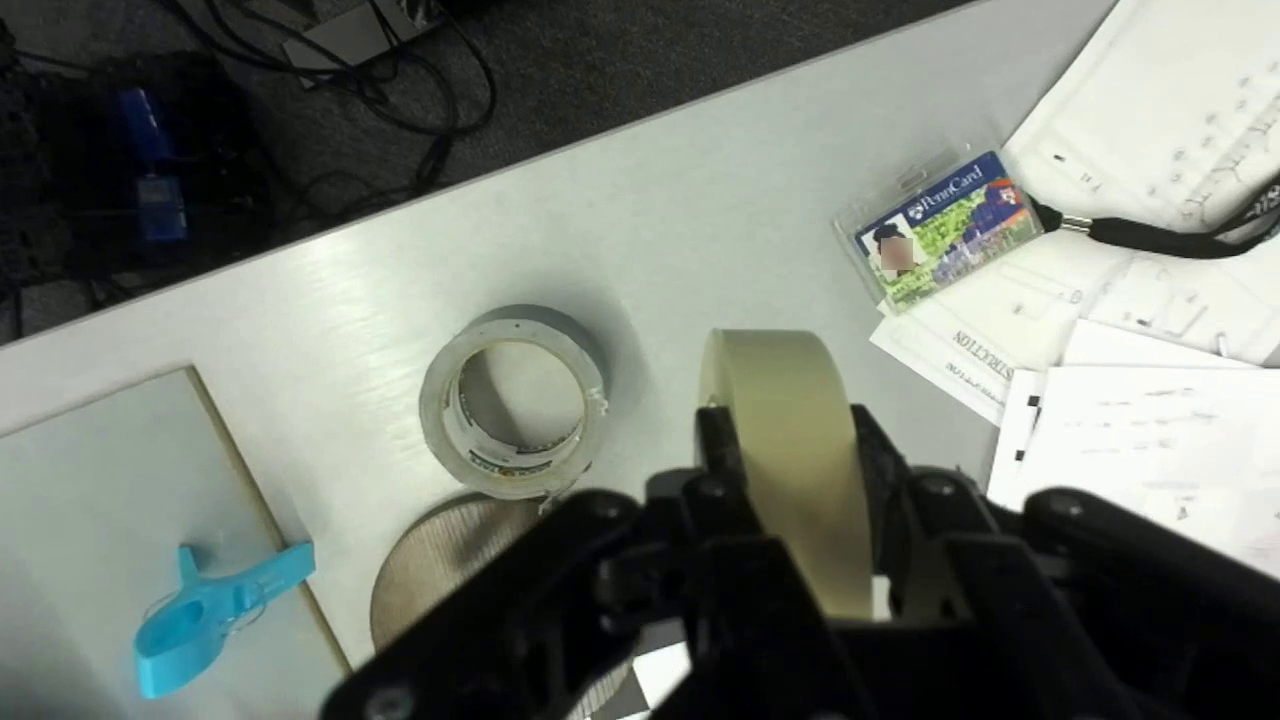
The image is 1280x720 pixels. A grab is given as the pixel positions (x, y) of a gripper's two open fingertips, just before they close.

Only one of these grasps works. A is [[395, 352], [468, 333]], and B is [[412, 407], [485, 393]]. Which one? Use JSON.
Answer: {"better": "B", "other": "finger_hits_object"}

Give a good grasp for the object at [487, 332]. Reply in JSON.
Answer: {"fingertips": [[424, 345], [484, 376]]}

